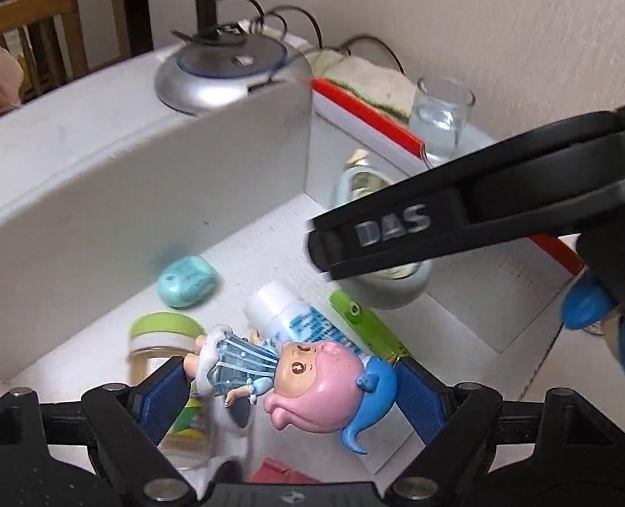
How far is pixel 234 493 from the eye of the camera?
5.8 centimetres

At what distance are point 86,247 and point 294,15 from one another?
1.742ft

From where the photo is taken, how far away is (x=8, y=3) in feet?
2.166

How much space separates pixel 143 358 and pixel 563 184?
200 millimetres

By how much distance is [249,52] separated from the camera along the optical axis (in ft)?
1.463

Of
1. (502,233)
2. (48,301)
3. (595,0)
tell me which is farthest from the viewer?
(595,0)

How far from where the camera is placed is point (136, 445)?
0.070m

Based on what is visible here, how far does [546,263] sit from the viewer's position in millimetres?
204

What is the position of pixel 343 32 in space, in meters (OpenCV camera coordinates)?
(0.049, -0.330, 0.577)

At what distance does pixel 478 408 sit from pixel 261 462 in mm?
161

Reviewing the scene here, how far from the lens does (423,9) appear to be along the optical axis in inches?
18.43

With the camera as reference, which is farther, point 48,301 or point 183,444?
point 48,301

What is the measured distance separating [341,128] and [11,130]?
0.385m

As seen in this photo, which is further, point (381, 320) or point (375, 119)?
point (381, 320)

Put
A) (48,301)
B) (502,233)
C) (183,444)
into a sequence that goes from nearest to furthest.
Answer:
(502,233)
(183,444)
(48,301)

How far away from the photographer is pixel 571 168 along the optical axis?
0.211 ft

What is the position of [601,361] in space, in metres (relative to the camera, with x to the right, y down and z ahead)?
(0.231, 0.084, 0.274)

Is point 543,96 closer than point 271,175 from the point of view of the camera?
No

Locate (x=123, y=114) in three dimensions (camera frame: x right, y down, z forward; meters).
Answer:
(-0.201, -0.151, 0.411)

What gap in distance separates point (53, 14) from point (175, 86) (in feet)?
2.184

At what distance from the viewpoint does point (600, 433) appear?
7.0cm

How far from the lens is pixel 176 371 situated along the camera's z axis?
0.124 m

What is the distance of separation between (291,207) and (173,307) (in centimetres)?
12.3
